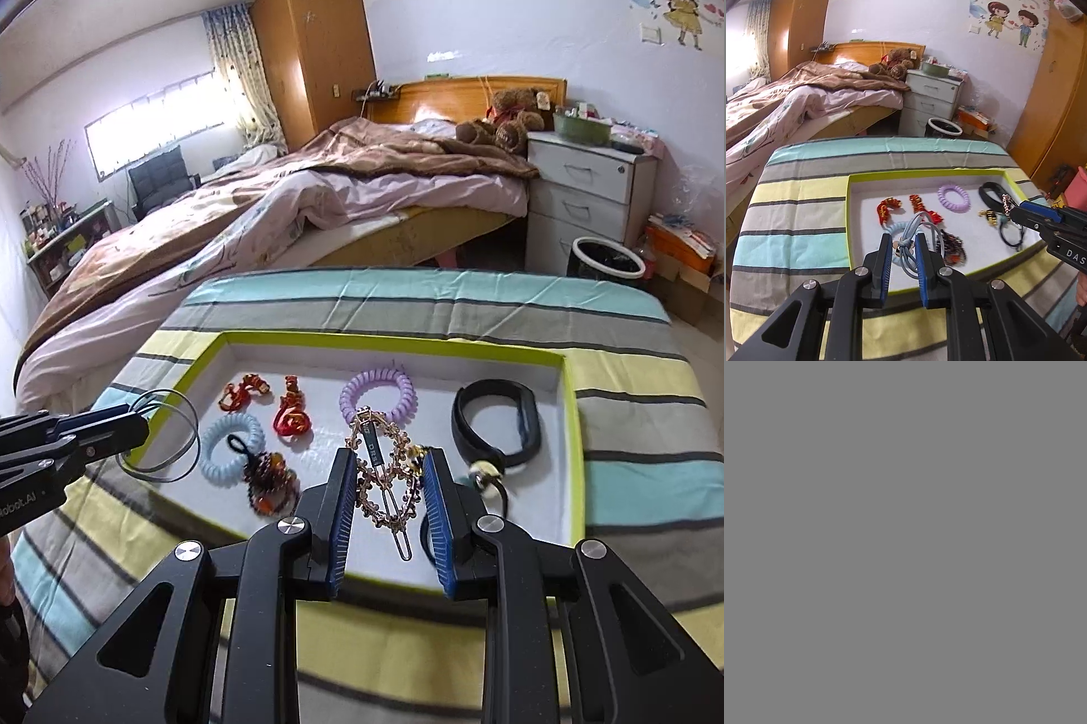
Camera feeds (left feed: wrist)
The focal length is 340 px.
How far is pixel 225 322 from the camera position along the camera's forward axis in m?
0.36

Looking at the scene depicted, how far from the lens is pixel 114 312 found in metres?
0.58

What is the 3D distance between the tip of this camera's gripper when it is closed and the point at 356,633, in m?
0.09

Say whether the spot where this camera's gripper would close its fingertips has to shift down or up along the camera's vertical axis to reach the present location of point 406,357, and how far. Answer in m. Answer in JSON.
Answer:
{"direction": "up", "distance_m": 0.044}

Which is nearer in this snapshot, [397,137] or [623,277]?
[623,277]

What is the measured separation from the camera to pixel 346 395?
23.6cm

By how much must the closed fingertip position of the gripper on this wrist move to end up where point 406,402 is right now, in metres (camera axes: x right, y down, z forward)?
(0.019, -0.015, 0.094)

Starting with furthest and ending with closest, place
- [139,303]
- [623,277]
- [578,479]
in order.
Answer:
[623,277], [139,303], [578,479]

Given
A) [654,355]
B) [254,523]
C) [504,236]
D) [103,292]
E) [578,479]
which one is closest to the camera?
[578,479]

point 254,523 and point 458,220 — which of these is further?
point 458,220

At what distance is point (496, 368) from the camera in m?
0.22

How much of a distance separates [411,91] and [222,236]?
1755mm

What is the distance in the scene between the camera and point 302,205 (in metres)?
0.73

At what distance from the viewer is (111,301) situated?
0.65m

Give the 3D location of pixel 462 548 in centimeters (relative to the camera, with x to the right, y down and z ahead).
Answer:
(2.3, 4.4, 7.0)

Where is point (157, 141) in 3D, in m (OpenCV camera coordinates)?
(-1.674, -1.766, 1.958)

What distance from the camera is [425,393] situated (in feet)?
0.76

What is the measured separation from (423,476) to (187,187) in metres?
2.70

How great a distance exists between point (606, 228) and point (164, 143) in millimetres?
2976

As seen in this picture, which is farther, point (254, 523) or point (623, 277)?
point (623, 277)

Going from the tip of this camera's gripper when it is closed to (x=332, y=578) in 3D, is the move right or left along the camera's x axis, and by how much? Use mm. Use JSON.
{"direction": "left", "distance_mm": 18}

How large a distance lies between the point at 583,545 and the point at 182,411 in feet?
0.90

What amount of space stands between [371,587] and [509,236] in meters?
1.41

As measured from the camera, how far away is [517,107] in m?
0.98

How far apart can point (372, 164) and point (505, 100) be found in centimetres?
70.8

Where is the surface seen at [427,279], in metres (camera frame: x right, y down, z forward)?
(0.066, -0.085, 0.341)

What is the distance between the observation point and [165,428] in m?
0.23
